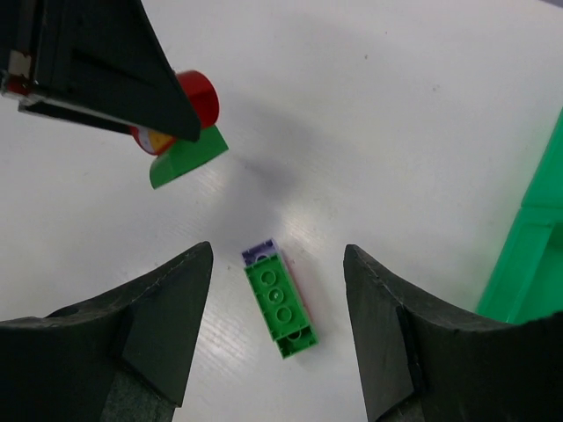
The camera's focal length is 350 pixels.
Q: side-to-side offset of the purple brick at <265, 250> from fingertips
A: 1.6 centimeters to the left.
Q: Question for the scene: gripper goes 5 centimeters ahead in its facing direction — is the purple brick at <265, 250> still beyond it? Write 1 for yes and 0 for no.
A: 1
Q: How far from the tips of my gripper is the green brick at <280, 303>?
A: Roughly 14.1 centimeters.
